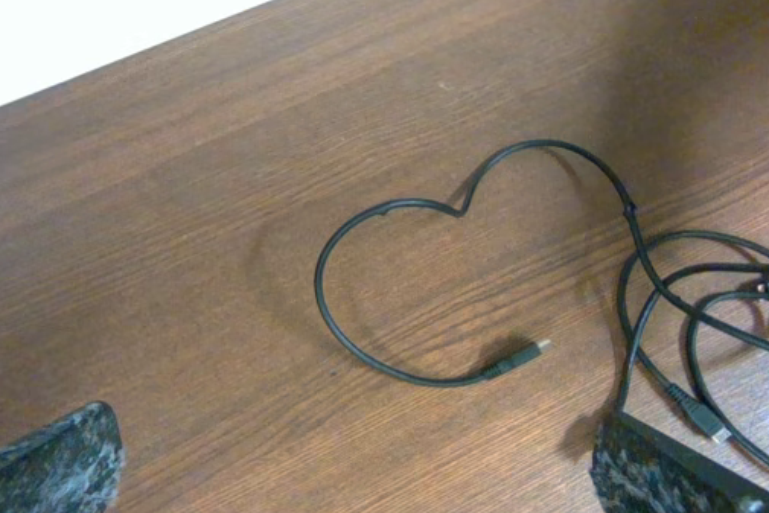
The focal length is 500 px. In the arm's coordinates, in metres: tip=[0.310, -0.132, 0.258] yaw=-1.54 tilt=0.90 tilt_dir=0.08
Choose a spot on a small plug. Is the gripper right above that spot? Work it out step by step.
Small plug: pixel (705, 419)
Spot straight below the gripper: (391, 475)
Error right in the image ≈ 0.214 m
Error up in the image ≈ 0.034 m
Image right, in the arm's axes = (cos(yaw), sin(yaw)) = (cos(-1.54), sin(-1.54)) = (0.031, -1.000)
Image up, in the arm's axes = (-sin(yaw), cos(yaw)) = (1.000, 0.031)
Move = error right × image right + error up × image up = 0.214 × (0.031, -1.000) + 0.034 × (1.000, 0.031) = (0.041, -0.213) m
New position = tip + move = (0.310, -0.132) + (0.041, -0.213) = (0.351, -0.345) m
Length of the move = √(0.041² + (-0.213)²) = 0.217 m
Lined up (within 0.02 m)? 0.217 ≥ 0.02, so no
